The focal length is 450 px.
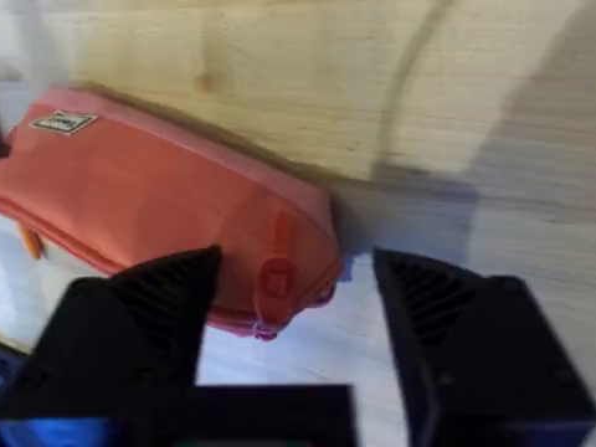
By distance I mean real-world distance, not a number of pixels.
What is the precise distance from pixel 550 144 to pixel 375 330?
0.140m

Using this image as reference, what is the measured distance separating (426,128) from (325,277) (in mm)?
86

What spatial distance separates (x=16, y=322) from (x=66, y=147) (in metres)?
0.319

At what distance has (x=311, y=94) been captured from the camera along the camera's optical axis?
23.5 cm

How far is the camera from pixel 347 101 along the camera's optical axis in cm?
22.8

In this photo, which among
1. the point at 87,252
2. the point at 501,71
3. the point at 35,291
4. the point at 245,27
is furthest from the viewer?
the point at 35,291

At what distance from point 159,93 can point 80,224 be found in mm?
104

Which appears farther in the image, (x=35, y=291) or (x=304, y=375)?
(x=35, y=291)

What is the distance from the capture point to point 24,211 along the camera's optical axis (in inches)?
8.68

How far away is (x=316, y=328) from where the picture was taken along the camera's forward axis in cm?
29.4

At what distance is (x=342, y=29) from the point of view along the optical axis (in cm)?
21.6

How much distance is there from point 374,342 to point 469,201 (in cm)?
10.7

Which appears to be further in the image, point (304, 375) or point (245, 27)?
point (304, 375)

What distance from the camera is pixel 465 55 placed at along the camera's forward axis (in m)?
0.198

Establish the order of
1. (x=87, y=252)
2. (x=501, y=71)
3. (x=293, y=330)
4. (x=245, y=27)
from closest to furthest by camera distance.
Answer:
(x=501, y=71)
(x=87, y=252)
(x=245, y=27)
(x=293, y=330)

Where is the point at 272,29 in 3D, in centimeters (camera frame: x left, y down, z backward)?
(1.3, -9.9, -23.0)

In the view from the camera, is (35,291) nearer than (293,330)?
No

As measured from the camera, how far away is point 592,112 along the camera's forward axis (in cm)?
18.6

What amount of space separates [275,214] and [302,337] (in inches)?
4.40

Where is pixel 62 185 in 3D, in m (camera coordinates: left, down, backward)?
(0.117, -0.019, -0.225)

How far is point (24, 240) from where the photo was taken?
15.31 inches

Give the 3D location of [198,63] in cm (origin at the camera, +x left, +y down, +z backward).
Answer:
(5.7, -9.1, -25.7)

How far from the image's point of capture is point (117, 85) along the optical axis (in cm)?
29.0
